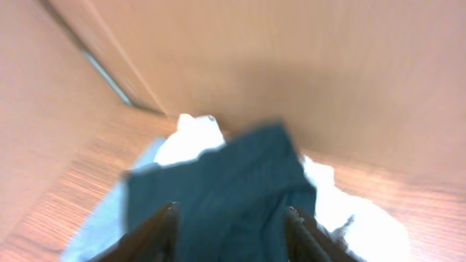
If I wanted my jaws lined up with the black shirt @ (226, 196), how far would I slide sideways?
left by 0.2 inches
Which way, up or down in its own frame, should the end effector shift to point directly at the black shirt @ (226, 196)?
down
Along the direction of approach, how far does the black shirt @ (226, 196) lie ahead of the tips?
~3.7 inches
